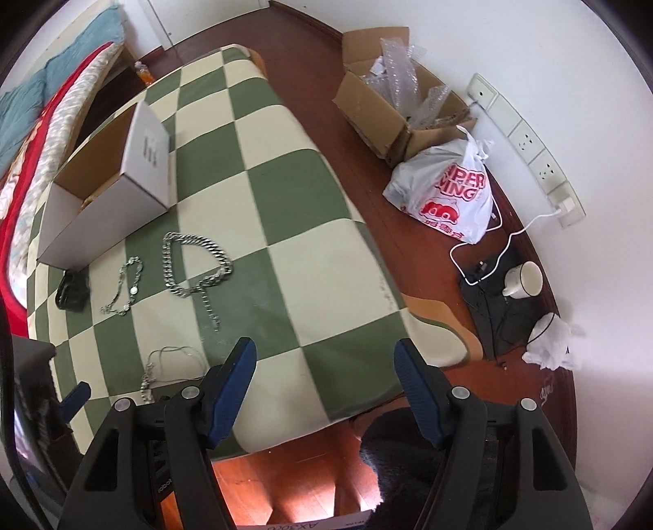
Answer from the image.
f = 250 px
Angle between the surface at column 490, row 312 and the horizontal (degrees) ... 7
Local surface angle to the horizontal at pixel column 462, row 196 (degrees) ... 72
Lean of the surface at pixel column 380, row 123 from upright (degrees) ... 24
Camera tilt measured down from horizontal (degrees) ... 76
